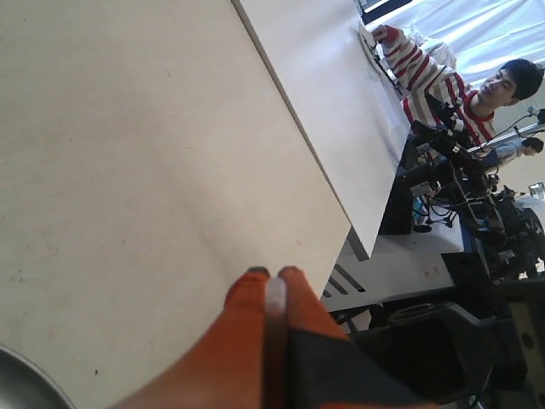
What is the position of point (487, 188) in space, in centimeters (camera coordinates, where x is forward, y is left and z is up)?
(135.2, -69.3, -1.0)

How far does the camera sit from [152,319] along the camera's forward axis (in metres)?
0.363

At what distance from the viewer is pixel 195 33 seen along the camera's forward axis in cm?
63.1

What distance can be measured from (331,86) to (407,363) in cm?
82.7

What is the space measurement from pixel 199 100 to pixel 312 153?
13.21 inches

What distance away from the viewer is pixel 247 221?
0.547 meters

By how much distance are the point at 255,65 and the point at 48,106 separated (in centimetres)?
46.8

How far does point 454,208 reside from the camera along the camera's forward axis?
1.407 meters

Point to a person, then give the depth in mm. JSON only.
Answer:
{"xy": [461, 94], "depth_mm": 1853}

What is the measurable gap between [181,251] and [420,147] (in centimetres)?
174.4

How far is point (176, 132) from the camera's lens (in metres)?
0.494

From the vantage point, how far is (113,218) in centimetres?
37.0

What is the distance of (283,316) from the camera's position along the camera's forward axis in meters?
0.094

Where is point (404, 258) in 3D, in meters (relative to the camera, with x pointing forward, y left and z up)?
(1.727, -0.547, -0.300)

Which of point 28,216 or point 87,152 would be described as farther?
point 87,152

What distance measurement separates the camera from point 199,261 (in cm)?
44.0

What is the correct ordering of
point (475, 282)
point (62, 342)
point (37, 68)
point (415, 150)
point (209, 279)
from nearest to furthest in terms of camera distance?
point (62, 342)
point (37, 68)
point (209, 279)
point (475, 282)
point (415, 150)

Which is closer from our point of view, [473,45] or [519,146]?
[519,146]
